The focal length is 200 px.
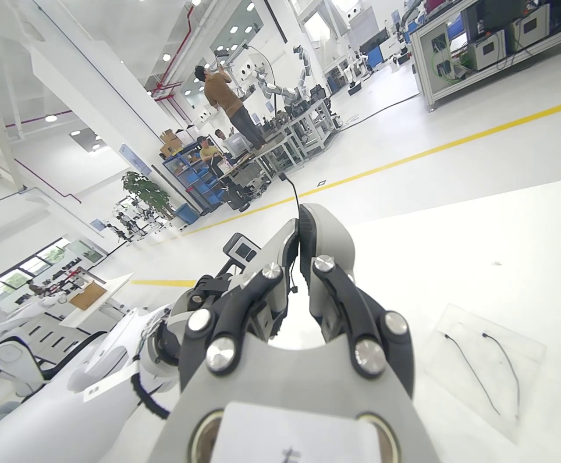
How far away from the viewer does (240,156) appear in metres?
4.08

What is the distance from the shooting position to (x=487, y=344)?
26.0 centimetres

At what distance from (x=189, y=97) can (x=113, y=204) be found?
385.4 centimetres

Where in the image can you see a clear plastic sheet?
[486, 325]

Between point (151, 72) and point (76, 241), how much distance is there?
16.136 ft

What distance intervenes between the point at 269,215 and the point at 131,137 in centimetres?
361.5

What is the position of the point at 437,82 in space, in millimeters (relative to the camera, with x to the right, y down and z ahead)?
(1771, -1697, 2470)

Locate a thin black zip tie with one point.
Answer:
(296, 197)

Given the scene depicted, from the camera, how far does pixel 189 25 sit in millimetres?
4965

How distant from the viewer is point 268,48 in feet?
16.91

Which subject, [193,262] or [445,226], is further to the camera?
[193,262]

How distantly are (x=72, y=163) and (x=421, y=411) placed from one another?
7741 mm

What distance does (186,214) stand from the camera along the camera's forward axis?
4.81 meters

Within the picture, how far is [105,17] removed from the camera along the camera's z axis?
12.443 feet

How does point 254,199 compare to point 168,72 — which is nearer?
point 254,199

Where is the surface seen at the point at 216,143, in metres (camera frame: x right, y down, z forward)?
(-1.785, -1.610, 4.297)

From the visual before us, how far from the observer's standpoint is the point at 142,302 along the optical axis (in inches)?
108.05

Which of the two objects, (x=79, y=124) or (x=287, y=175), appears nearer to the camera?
(x=287, y=175)

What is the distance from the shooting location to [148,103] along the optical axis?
4.23 metres
